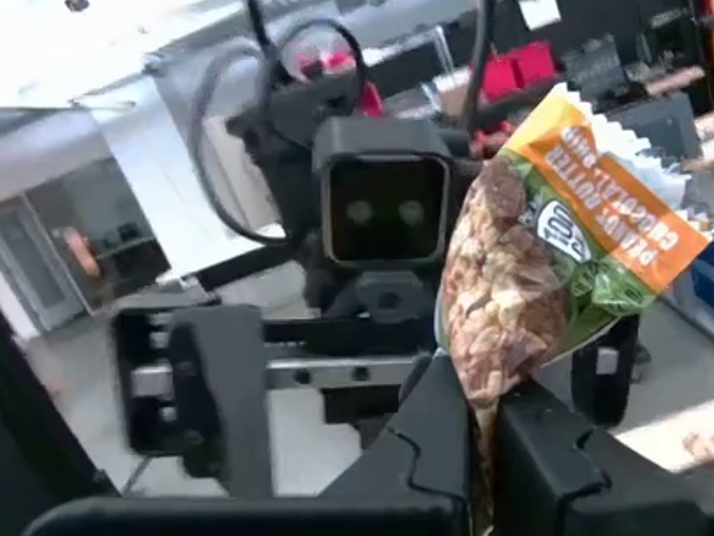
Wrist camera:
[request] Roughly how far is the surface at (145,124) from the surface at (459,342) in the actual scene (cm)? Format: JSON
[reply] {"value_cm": 554.0}
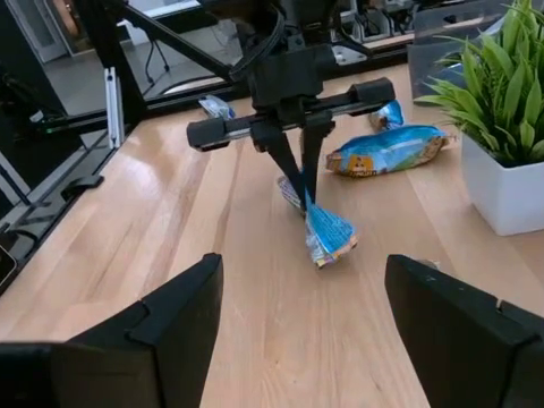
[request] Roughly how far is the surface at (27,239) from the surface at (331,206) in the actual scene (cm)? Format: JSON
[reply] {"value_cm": 35.8}
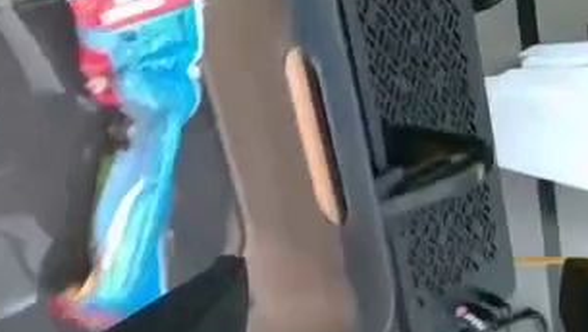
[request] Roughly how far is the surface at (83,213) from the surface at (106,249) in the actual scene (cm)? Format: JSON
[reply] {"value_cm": 3.8}
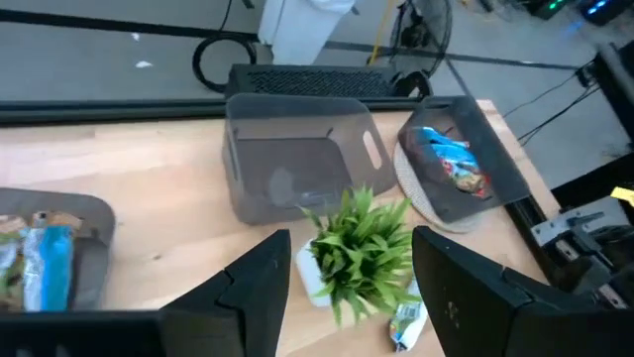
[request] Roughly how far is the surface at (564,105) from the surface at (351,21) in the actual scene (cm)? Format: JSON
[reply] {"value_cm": 238.4}
